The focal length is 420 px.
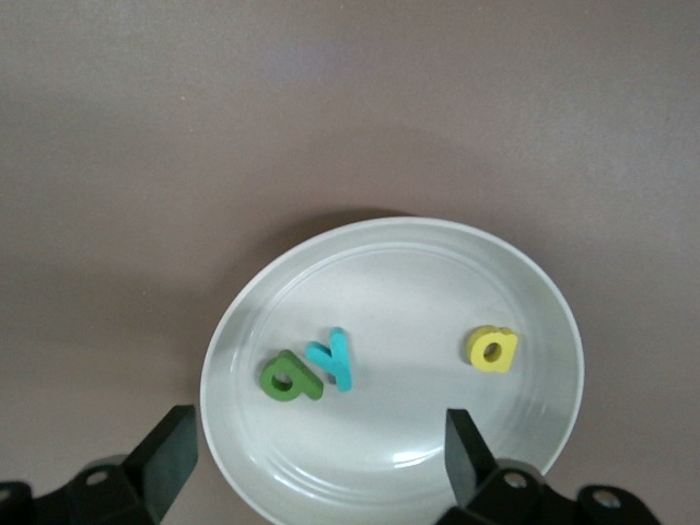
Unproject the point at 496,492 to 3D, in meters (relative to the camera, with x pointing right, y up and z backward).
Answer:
(0.034, -0.055, -0.100)

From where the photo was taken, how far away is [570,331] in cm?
21.3

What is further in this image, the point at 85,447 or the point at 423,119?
the point at 85,447

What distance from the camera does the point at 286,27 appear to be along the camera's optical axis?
0.610ft

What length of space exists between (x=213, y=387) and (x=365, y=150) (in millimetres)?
140

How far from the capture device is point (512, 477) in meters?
0.104

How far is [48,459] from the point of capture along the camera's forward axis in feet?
0.789

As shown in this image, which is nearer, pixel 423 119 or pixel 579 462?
pixel 423 119

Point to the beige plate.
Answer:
(546, 317)

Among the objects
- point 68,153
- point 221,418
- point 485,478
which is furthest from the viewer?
point 221,418

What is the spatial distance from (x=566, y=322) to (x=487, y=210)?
0.069 meters

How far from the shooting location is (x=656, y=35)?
19.9cm

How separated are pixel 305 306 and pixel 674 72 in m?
0.215

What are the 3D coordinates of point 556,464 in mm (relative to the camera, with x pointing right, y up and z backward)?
(130, -128, -269)

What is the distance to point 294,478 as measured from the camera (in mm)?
246

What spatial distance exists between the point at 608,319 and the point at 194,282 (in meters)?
0.231

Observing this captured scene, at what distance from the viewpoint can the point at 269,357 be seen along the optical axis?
22.5cm

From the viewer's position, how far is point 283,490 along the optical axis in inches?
9.57
